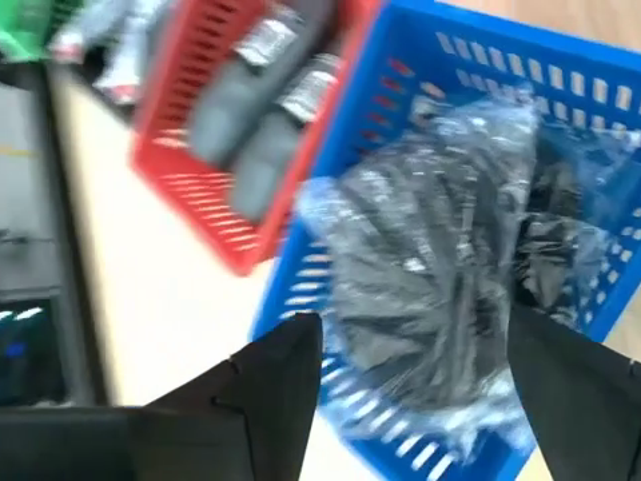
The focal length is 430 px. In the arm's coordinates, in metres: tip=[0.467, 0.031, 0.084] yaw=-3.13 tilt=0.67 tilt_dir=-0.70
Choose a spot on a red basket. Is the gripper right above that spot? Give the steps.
Red basket: at (196, 174)
Spot straight below the gripper: (448, 314)
Gap right in the image ~ -0.148 m
Gap up in the image ~ 0.065 m
Image right, in the arm's axes = (cos(yaw), sin(yaw)) = (cos(-3.13), sin(-3.13)) = (-1.000, -0.012)
Image up, in the arm's axes = (-sin(yaw), cos(yaw)) = (0.012, -1.000)
Move = gap right * image right + gap up * image up = -0.148 * (-1.000, -0.012) + 0.065 * (0.012, -1.000) = (0.149, -0.063) m
New position = tip + move = (0.467, 0.031) + (0.149, -0.063) = (0.616, -0.032) m
Distance to move = sqrt(0.149**2 + (-0.063)**2) = 0.162 m
Lined up (within 0.02 m)? 0.162 >= 0.02, so no
